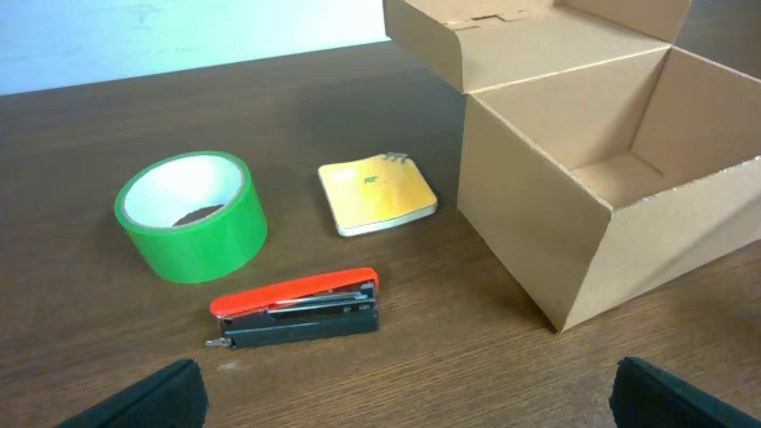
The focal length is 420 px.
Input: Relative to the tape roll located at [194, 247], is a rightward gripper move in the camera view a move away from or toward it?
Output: Away from.
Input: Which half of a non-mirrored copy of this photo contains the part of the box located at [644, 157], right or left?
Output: Right.
